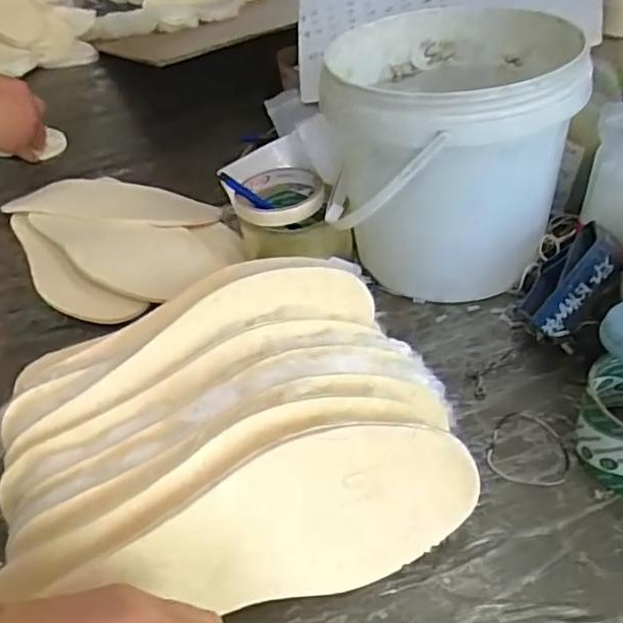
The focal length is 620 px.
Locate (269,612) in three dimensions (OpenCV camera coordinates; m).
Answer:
(-0.025, 0.179, 0.372)

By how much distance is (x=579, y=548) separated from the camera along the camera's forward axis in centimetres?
37.8

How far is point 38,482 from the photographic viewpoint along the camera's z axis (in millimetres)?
393

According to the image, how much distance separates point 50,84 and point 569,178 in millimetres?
935

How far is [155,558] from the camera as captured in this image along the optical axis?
34.7 centimetres

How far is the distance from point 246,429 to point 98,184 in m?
0.467

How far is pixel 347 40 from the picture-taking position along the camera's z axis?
58.1 cm

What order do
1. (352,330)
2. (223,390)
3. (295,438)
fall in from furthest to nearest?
(352,330)
(223,390)
(295,438)

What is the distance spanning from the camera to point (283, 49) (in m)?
0.839

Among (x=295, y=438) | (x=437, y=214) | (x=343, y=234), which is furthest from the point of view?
(x=343, y=234)

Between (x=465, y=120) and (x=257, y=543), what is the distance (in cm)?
30.8

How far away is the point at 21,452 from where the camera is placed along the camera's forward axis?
41.6cm

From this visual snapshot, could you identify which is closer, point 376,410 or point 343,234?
point 376,410

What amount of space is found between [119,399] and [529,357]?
0.316 m

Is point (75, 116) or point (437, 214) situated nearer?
point (437, 214)

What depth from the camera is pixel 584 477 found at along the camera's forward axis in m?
0.415

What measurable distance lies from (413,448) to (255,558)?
0.360 ft

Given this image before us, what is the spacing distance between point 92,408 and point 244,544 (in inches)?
6.06

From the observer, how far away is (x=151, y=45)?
3.642ft

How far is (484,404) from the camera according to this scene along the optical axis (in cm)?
47.0

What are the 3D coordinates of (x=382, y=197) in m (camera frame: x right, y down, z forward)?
(0.054, -0.087, 0.474)

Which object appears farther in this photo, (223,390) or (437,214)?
(437,214)

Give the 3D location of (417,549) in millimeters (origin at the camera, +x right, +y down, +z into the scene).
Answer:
(63, 141, 370)
